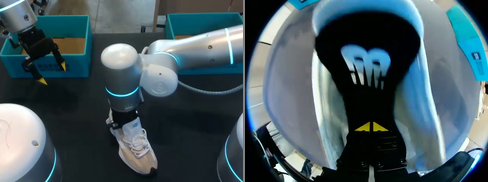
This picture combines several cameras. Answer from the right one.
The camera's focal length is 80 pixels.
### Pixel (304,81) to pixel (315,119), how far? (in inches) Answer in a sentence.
The Euclidean distance from pixel (304,81) to pixel (315,119) measures 3.5 in.

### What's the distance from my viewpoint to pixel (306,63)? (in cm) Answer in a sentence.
In this image, the depth of pixel (306,63) is roughly 12.1 cm.

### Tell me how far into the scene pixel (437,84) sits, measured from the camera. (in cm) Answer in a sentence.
Measured from the camera, pixel (437,84) is 13.3 cm away.

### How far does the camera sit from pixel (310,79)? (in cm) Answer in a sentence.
Seen from the camera, pixel (310,79) lies at a depth of 12.6 cm.

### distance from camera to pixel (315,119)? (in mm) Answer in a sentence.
Along the camera's viewing axis, pixel (315,119) is 136 mm out.

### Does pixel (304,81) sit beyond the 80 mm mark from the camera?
Yes.

